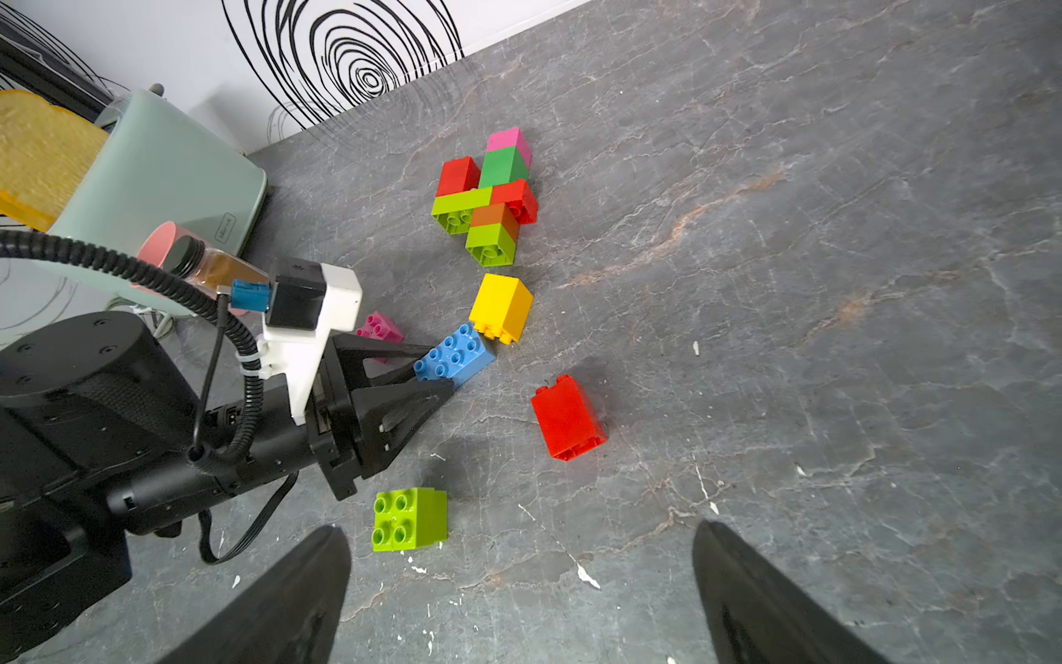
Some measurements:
Vertical direction in the photo, the lime brick seen at (410, 518) to the pink brick seen at (380, 327): up.
Along the camera's depth axis, the pink brick seen at (380, 327) relative to the lime brick seen at (410, 518) is farther.
